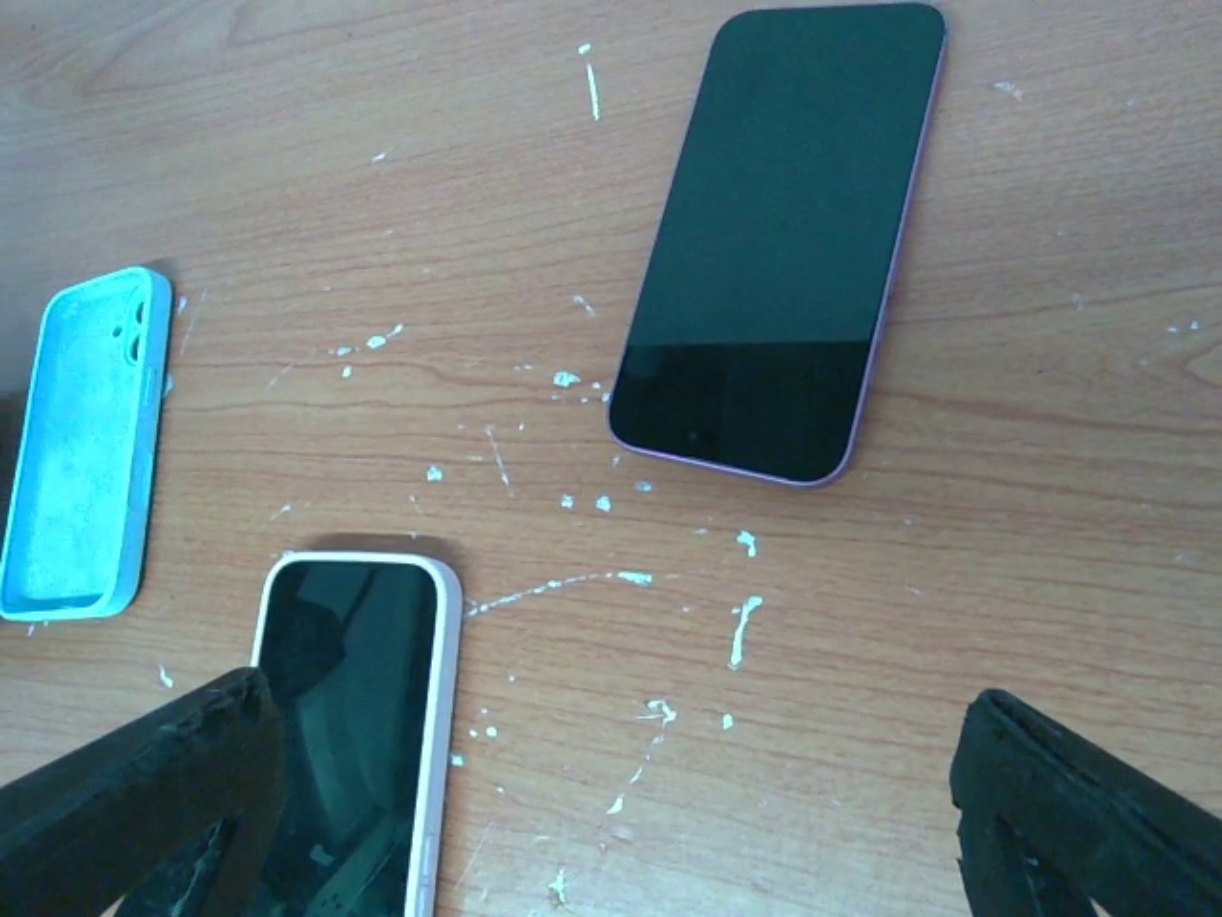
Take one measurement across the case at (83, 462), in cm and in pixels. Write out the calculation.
Real span ~ 15.3 cm
Endpoints: (64, 620), (107, 273)
Span in the image = sqrt((107 - 64)**2 + (620 - 273)**2) = 350 px
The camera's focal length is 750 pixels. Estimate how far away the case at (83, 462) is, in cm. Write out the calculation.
Distance from the camera = focal length * real span / span in the image = 750 * 15.3 / 350 = 32.8 cm
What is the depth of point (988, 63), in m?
0.210
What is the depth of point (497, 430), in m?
0.249
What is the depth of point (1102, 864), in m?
0.067
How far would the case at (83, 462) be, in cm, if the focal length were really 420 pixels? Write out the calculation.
Distance from the camera = focal length * real span / span in the image = 420 * 15.3 / 350 = 18.4 cm
